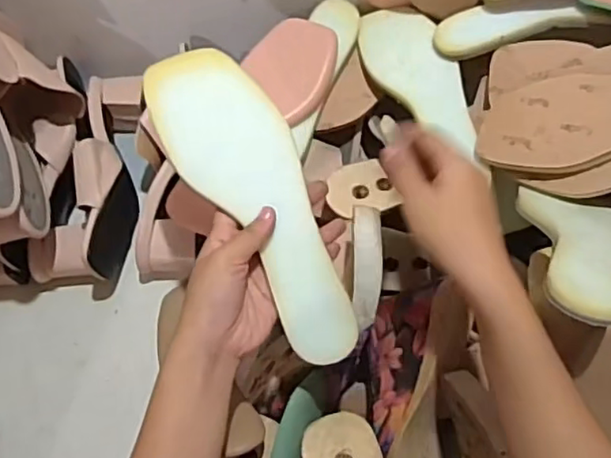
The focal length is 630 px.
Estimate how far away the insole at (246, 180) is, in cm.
44.9
